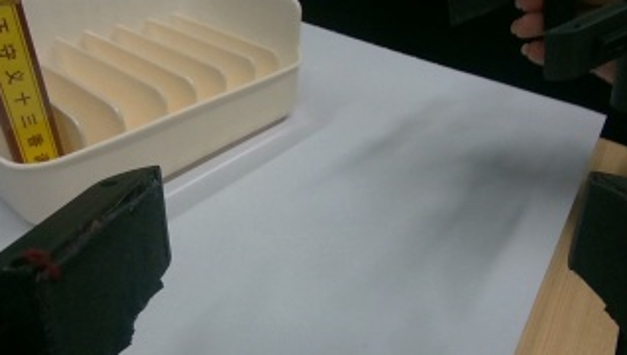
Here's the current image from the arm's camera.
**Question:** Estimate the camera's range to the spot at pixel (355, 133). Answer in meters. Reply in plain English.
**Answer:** Close to 0.358 m.

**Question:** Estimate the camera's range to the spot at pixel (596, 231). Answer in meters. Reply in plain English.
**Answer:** Close to 0.079 m.

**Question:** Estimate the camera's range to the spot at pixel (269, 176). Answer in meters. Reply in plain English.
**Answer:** Close to 0.302 m.

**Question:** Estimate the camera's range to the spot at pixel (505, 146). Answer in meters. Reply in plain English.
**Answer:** Close to 0.358 m.

